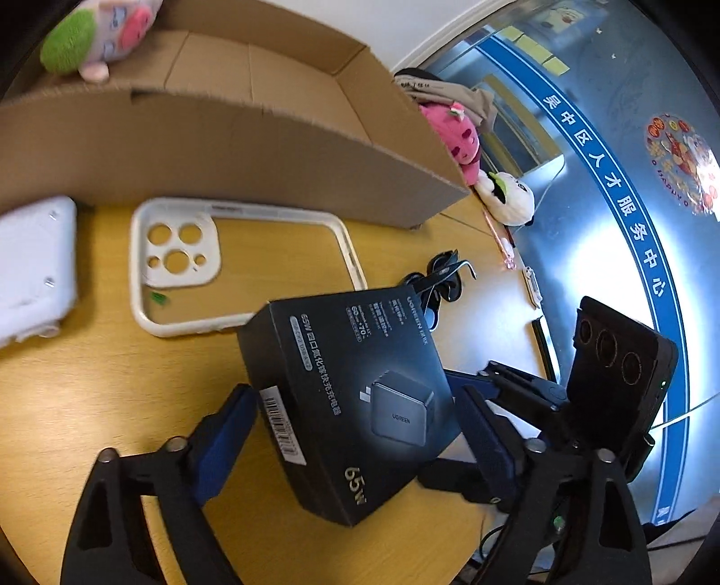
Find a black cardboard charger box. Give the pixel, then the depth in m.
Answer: (356, 396), 0.112 m
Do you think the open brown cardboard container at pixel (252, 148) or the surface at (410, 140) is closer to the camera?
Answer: When the open brown cardboard container at pixel (252, 148) and the surface at (410, 140) are compared by distance to the camera, the closer is the open brown cardboard container at pixel (252, 148).
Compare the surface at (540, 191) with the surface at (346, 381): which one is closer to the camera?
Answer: Comparing the surface at (540, 191) and the surface at (346, 381), the smaller distance from the camera belongs to the surface at (346, 381).
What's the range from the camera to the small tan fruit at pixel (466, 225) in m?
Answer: I don't see the small tan fruit anywhere in the frame.
